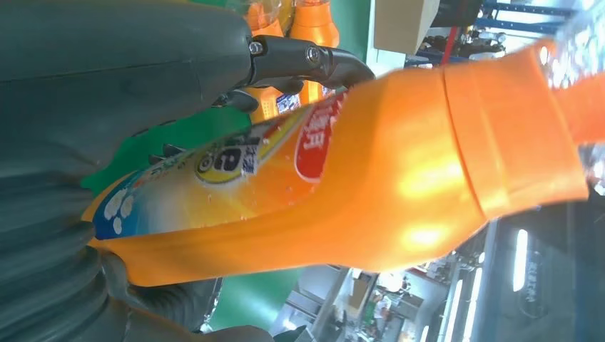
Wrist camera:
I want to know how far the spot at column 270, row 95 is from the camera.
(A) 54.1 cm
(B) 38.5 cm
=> B
